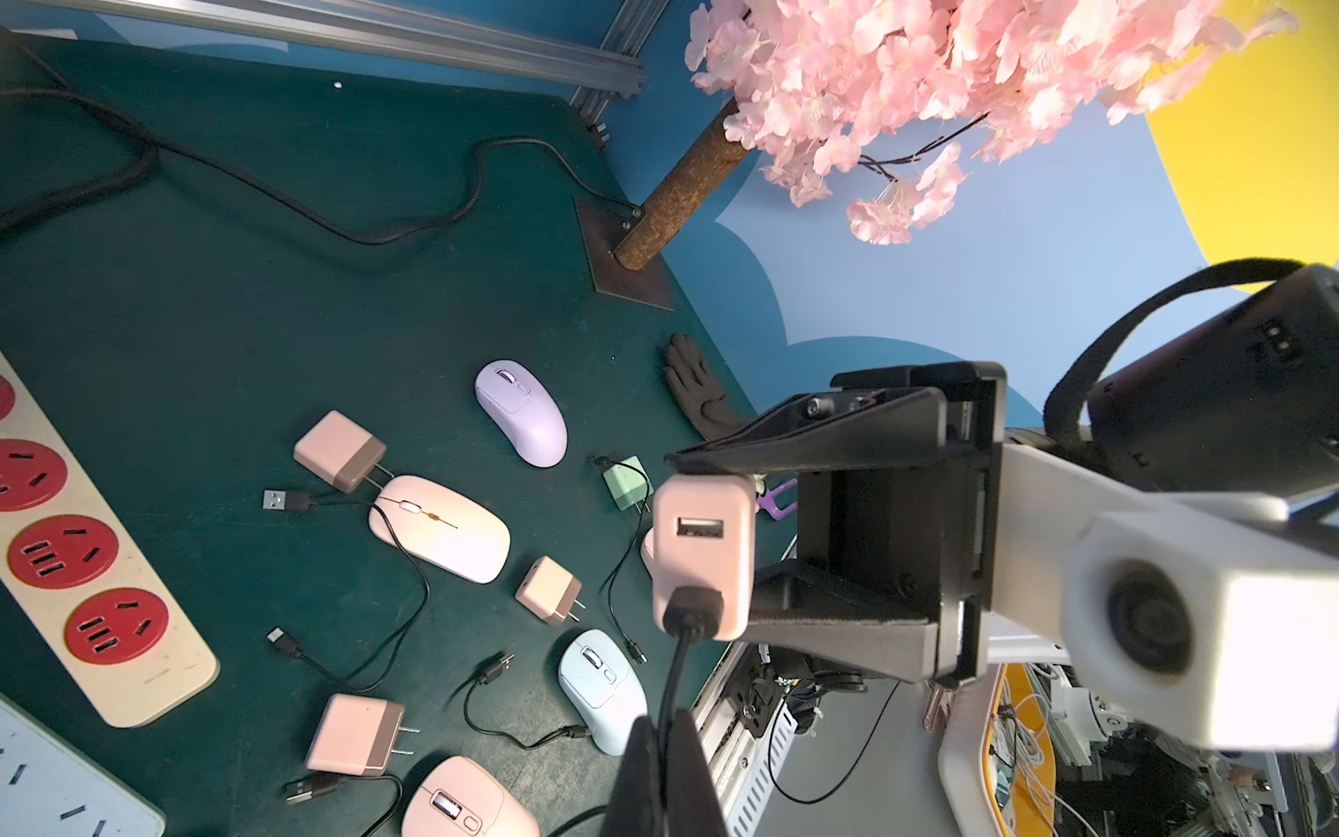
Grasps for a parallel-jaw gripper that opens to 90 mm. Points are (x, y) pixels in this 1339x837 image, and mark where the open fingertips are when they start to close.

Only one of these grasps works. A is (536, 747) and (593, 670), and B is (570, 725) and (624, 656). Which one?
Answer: B

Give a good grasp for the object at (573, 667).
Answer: [[577, 748], [632, 658]]

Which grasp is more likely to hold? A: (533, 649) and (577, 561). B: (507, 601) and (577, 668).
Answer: A

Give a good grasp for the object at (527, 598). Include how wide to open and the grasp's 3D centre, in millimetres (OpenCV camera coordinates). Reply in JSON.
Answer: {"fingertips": [[524, 637], [565, 555]], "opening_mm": 78, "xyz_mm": [-104, 119, 427]}

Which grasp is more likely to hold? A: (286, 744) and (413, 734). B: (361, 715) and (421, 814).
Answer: A

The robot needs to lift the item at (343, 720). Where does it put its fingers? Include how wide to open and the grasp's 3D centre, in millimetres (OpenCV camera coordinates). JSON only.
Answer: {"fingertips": [[297, 726], [404, 741]], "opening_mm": 66, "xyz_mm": [-204, 174, 311]}

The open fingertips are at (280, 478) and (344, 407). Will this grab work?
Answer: Yes

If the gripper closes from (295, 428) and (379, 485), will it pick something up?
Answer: Yes

